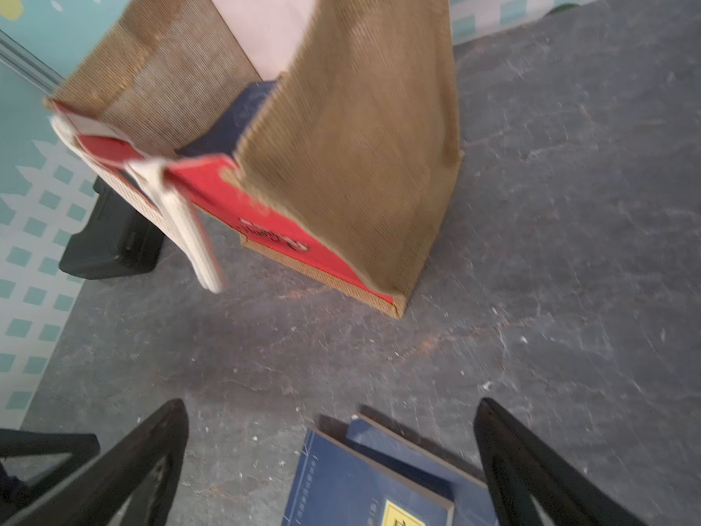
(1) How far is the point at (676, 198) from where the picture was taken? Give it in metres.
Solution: 0.255m.
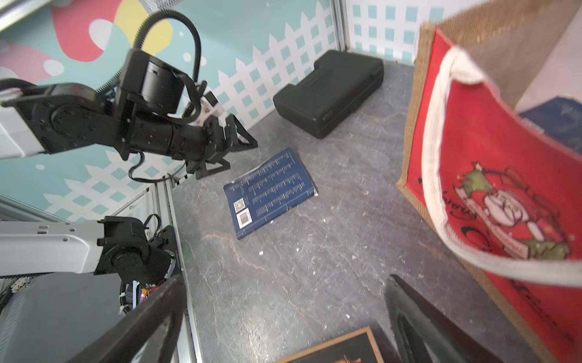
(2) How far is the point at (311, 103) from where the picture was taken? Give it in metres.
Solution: 0.483m.
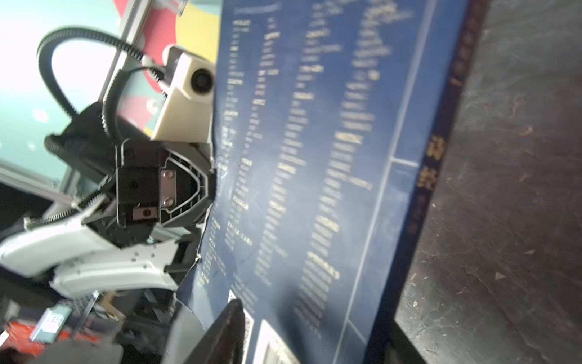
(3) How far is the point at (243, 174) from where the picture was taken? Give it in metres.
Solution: 0.128m.
